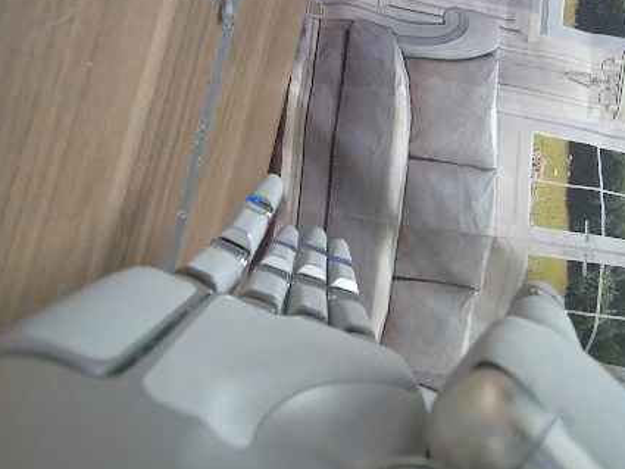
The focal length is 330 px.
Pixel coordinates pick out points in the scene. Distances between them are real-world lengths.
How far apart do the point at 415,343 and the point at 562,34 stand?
22.28 inches

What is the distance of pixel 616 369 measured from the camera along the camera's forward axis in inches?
18.16

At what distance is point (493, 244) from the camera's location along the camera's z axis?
19.01 inches

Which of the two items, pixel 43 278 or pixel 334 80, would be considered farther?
pixel 334 80

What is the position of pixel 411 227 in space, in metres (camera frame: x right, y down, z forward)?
(0.163, -0.011, 0.516)

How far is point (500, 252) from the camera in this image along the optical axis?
482 millimetres

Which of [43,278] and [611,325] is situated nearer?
[43,278]

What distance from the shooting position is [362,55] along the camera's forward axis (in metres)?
0.54

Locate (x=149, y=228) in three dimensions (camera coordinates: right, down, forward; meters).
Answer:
(-0.107, -0.003, 0.242)

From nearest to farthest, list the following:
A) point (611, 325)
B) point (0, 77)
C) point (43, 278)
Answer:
1. point (0, 77)
2. point (43, 278)
3. point (611, 325)

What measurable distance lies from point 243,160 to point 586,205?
540 millimetres

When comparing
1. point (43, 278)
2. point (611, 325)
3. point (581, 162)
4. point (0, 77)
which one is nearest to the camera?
point (0, 77)

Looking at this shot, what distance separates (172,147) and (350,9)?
0.45 m

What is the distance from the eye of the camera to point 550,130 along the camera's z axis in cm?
50.4

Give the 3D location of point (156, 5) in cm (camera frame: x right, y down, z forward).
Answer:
(-8.2, -11.4, 19.6)

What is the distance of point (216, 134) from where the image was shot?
0.32 meters

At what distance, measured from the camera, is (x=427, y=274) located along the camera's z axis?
0.53 meters

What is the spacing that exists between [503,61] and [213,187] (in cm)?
51.9

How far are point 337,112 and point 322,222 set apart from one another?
6.60 inches

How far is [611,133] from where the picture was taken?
50.1 centimetres

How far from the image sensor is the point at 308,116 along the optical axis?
1.780 ft

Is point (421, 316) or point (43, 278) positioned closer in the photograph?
point (43, 278)

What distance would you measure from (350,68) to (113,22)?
43.1 centimetres
